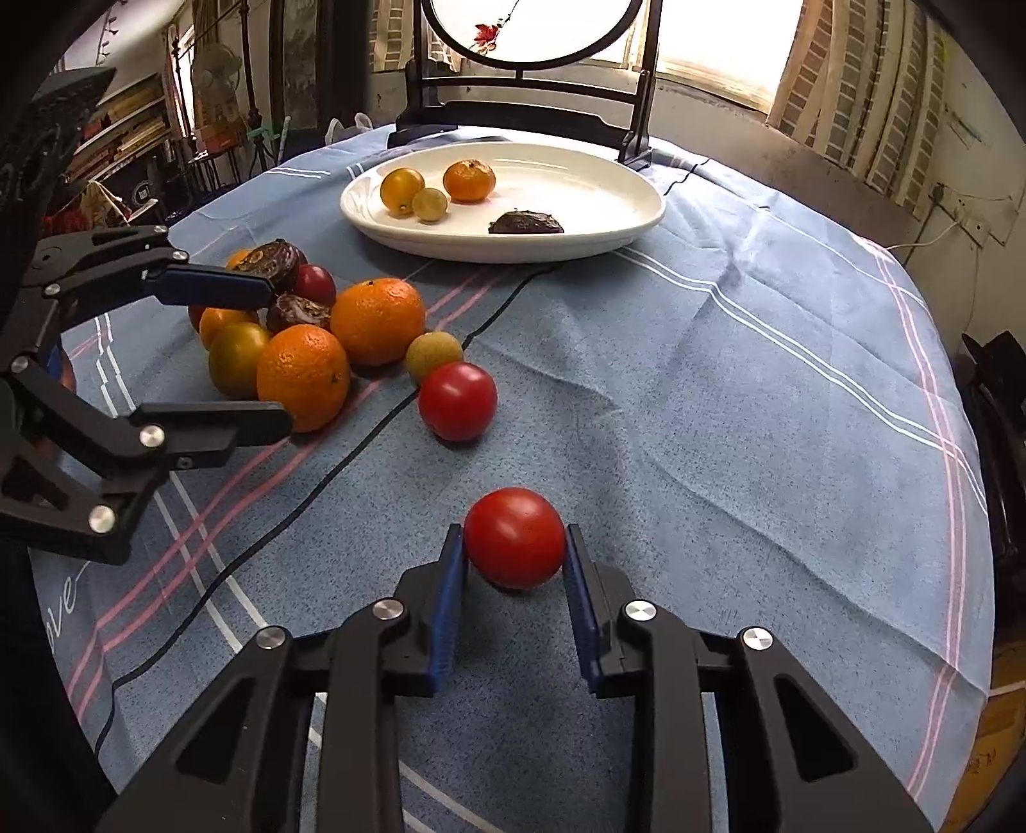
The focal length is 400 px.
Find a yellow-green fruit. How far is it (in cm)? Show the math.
Position in the image: (436, 348)
Edges: (406, 367), (456, 339)
Size in the image = sqrt((456 - 406)^2 + (367 - 339)^2) = 57 px
Physical size ≈ 2.4 cm
Distance = focal length * physical size / size in the image = 400 * 2.4 / 57 = 16.8 cm
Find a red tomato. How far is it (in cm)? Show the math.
Position in the image: (514, 536)
Edges: (464, 538), (565, 538)
Size in the image = 565 - 464 = 101 px
Physical size ≈ 2.9 cm
Distance = focal length * physical size / size in the image = 400 * 2.9 / 101 = 11.5 cm
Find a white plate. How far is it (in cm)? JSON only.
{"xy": [603, 204], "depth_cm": 29.3}
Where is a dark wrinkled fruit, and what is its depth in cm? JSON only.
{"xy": [514, 221], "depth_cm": 21.1}
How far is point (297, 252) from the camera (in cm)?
17.2
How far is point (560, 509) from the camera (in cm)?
14.0
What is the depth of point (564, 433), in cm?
15.6
